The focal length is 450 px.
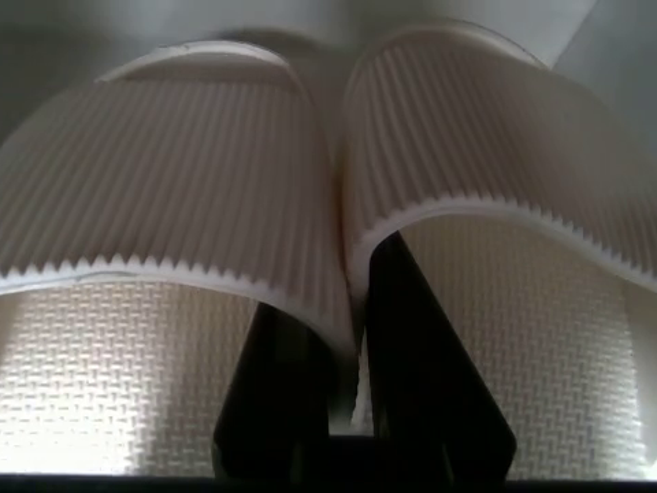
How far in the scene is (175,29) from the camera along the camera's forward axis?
0.204m

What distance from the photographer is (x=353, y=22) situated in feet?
0.691

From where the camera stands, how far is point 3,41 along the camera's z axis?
199 mm

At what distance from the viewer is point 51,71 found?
0.212 metres
